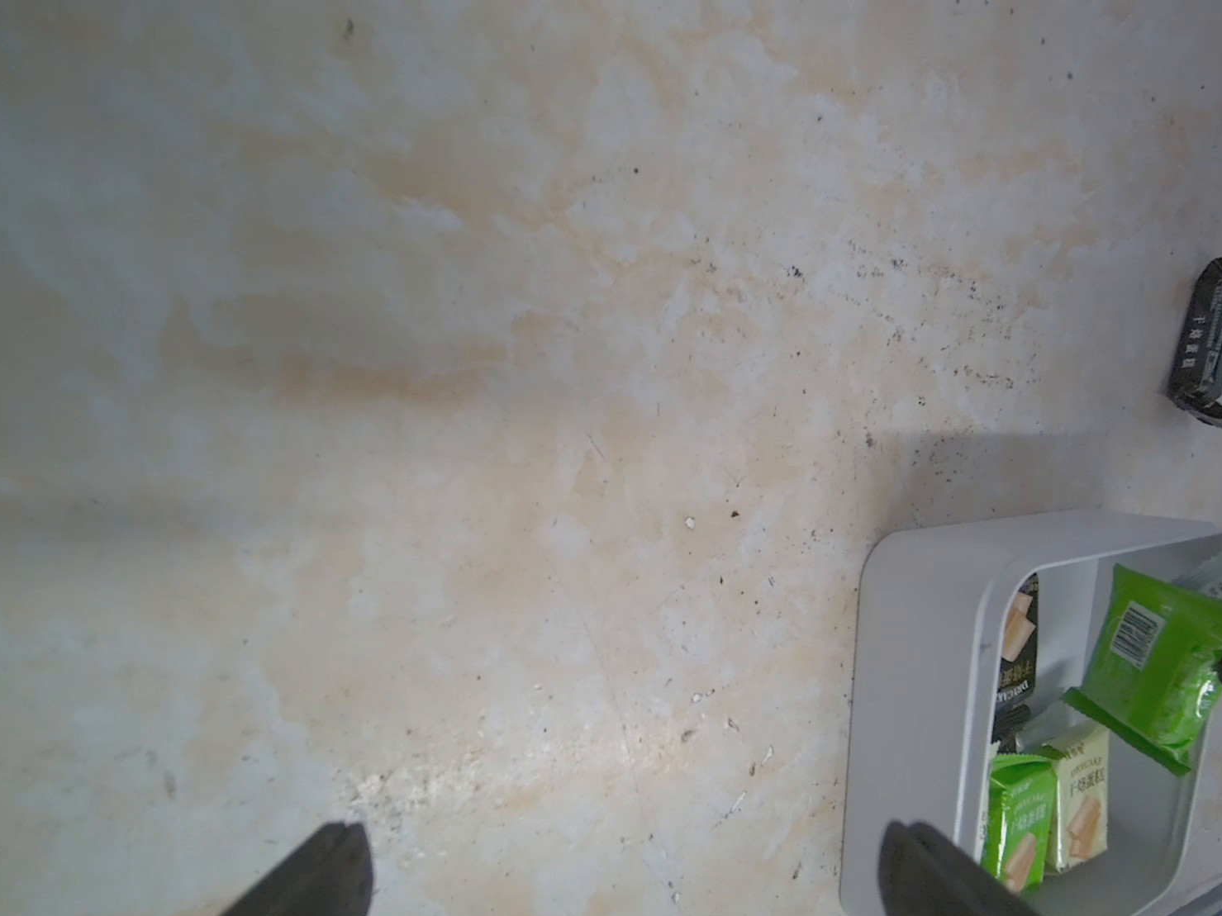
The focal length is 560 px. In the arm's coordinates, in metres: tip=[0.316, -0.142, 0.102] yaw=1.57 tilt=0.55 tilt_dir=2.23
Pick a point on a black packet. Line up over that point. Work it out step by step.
Black packet: pixel (1214, 335)
Spot straight below the gripper: (474, 641)
Offset right in the picture ≈ 0.408 m
Offset up in the picture ≈ 0.107 m
Picture right, in the arm's axes = (cos(yaw), sin(yaw)) = (cos(1.57), sin(1.57)) = (0.001, 1.000)
Picture up, in the arm's axes = (-sin(yaw), cos(yaw)) = (-1.000, 0.001)
Move = offset right * picture right + offset up * picture up = 0.408 * (0.001, 1.000) + 0.107 * (-1.000, 0.001) = (-0.107, 0.408) m
Target = tip + move = (0.316, -0.142) + (-0.107, 0.408) = (0.209, 0.266) m
Distance to move = sqrt((-0.107)^2 + 0.408^2) = 0.422 m
Lined up to begin with (within 0.02 m)? 0.422 >= 0.02, so no
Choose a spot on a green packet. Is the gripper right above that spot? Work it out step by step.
Green packet: pixel (1148, 690)
Spot straight below the gripper: (474, 641)
Offset right in the picture ≈ 0.262 m
Offset up in the picture ≈ -0.040 m
Picture right, in the arm's axes = (cos(yaw), sin(yaw)) = (cos(1.57), sin(1.57)) = (0.001, 1.000)
Picture up, in the arm's axes = (-sin(yaw), cos(yaw)) = (-1.000, 0.001)
Move = offset right * picture right + offset up * picture up = 0.262 * (0.001, 1.000) + (-0.040) * (-1.000, 0.001) = (0.040, 0.262) m
Target = tip + move = (0.316, -0.142) + (0.040, 0.262) = (0.356, 0.120) m
Distance to move = sqrt(0.040^2 + 0.262^2) = 0.265 m
Lined up (within 0.02 m)? 0.265 >= 0.02, so no
